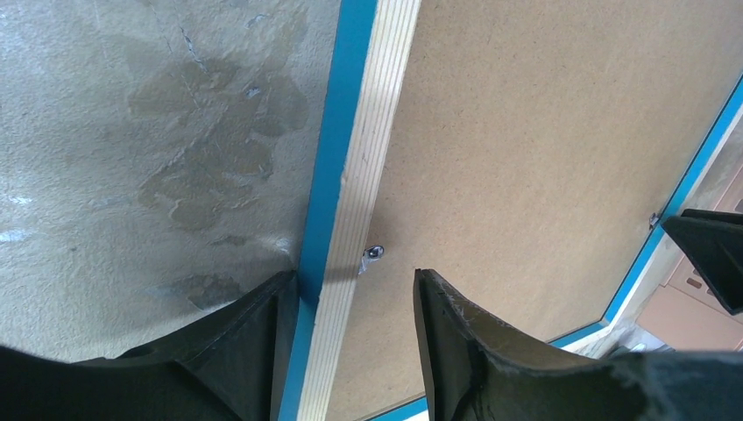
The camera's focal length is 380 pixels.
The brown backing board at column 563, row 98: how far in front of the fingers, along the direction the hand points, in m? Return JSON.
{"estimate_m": 0.085}
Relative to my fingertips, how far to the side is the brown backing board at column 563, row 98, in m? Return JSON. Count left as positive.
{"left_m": -0.100}
